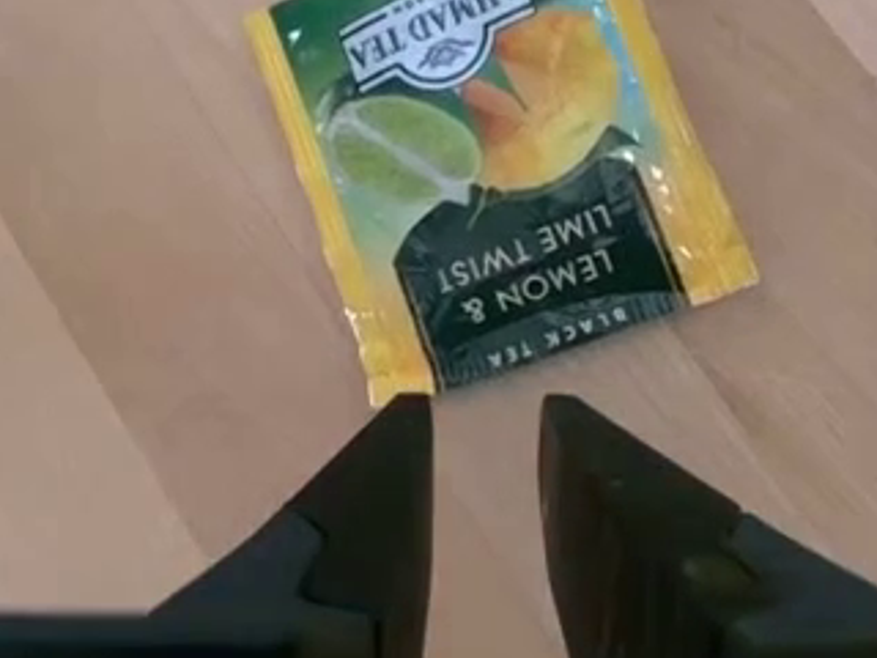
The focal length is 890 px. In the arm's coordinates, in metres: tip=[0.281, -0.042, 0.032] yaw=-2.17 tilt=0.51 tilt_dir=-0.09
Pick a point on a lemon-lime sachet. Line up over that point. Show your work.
Lemon-lime sachet: at (497, 127)
Spot straight below the gripper: (534, 435)
Offset right in the picture: about -0.005 m
Offset up in the picture: about 0.051 m
Picture right, in the arm's axes = (cos(yaw), sin(yaw)) = (cos(-2.17), sin(-2.17)) = (-0.564, -0.826)
Picture up, in the arm's axes = (-sin(yaw), cos(yaw)) = (0.826, -0.564)
Move = offset right * picture right + offset up * picture up = -0.005 * (-0.564, -0.826) + 0.051 * (0.826, -0.564) = (0.045, -0.025) m
Goal = tip + move = (0.281, -0.042) + (0.045, -0.025) = (0.326, -0.067) m
Length of the move = sqrt(0.045^2 + (-0.025)^2) = 0.051 m
Lined up before moving (within 0.02 m)? 0.051 >= 0.02, so no
